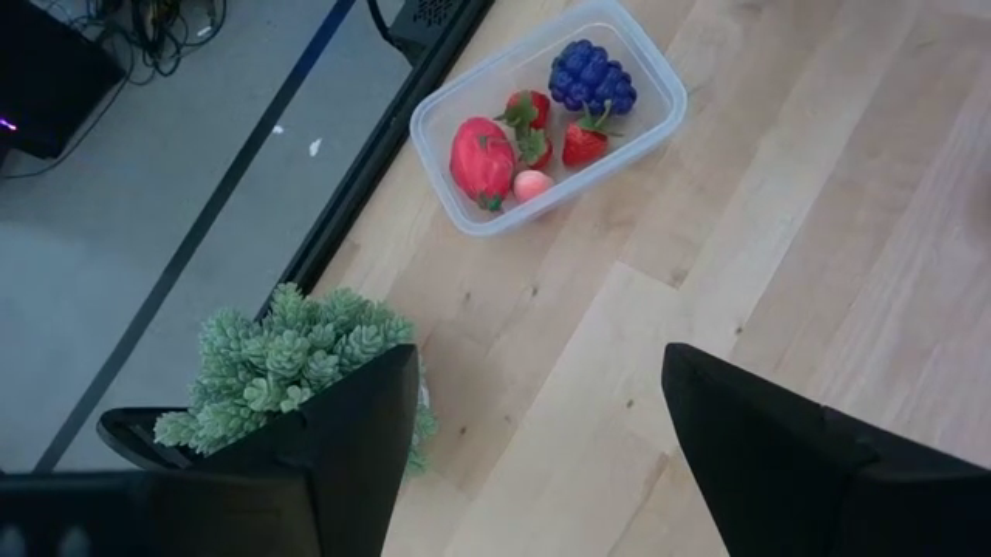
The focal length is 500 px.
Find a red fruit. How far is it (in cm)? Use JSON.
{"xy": [483, 160], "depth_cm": 35.0}
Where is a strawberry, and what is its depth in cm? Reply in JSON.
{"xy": [528, 105], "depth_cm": 36.5}
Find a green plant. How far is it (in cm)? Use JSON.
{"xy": [276, 358], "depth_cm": 25.0}
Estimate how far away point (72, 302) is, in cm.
172.1
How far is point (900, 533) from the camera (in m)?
0.05
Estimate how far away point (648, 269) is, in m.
0.35
